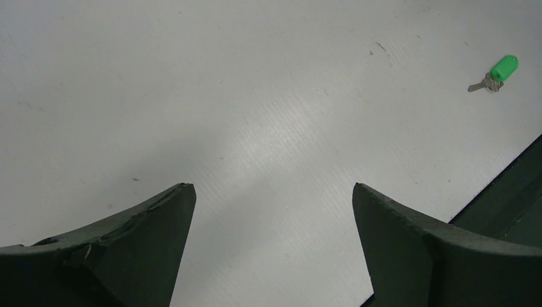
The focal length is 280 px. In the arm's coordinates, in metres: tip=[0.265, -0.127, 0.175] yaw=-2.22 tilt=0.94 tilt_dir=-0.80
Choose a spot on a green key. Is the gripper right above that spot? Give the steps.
Green key: at (505, 67)
Spot straight below the gripper: (244, 179)
Error right in the image ≈ 0.349 m
Error up in the image ≈ 0.149 m
Image right, in the arm's axes = (cos(yaw), sin(yaw)) = (cos(-2.22), sin(-2.22)) = (-0.605, -0.797)
Image up, in the arm's axes = (-sin(yaw), cos(yaw)) = (0.797, -0.605)
Move = error right × image right + error up × image up = 0.349 × (-0.605, -0.797) + 0.149 × (0.797, -0.605) = (-0.092, -0.368) m
Goal = tip + move = (0.265, -0.127) + (-0.092, -0.368) = (0.173, -0.495) m
Length of the move = √((-0.092)² + (-0.368)²) = 0.379 m
Lined up (within 0.02 m)? 0.379 ≥ 0.02, so no
